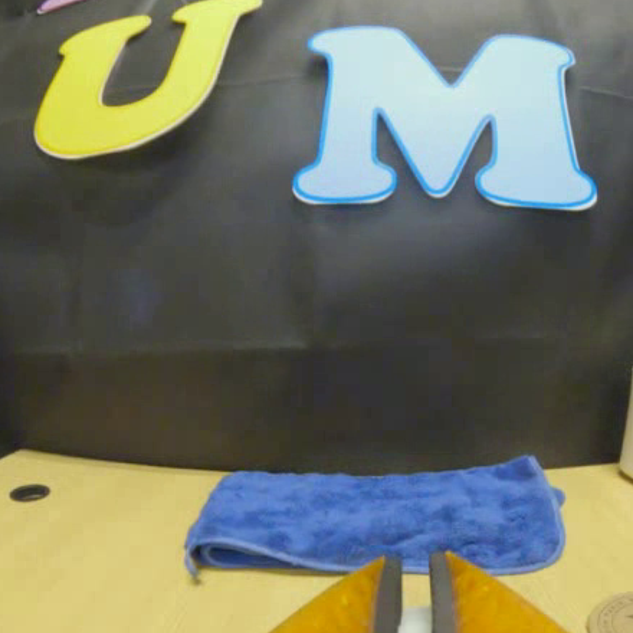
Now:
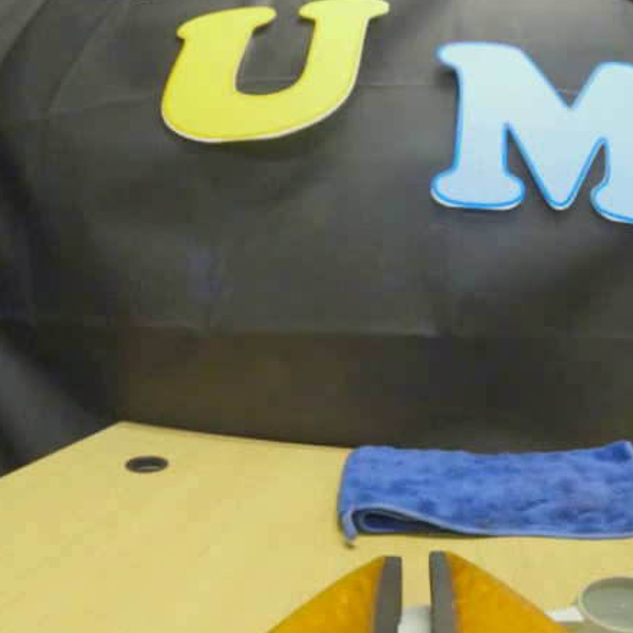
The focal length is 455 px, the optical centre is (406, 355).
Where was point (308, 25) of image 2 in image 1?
[179, 28]
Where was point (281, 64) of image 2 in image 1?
[147, 71]
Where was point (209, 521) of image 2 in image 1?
[69, 554]
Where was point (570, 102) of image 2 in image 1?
[452, 80]
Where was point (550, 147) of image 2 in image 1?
[427, 130]
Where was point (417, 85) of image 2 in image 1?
[288, 78]
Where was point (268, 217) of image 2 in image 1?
[131, 232]
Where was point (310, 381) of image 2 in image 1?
[183, 403]
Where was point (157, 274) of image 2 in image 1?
[33, 298]
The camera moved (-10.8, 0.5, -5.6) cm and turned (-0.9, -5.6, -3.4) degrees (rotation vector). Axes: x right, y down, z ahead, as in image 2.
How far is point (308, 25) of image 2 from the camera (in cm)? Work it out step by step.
Same point in image 1: (179, 28)
Lens distortion: too large to triangulate
Depth by eye ≈ 54.4 cm
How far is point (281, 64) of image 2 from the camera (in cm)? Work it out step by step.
Same point in image 1: (147, 71)
Lens distortion: too large to triangulate
Depth by eye ≈ 54.5 cm
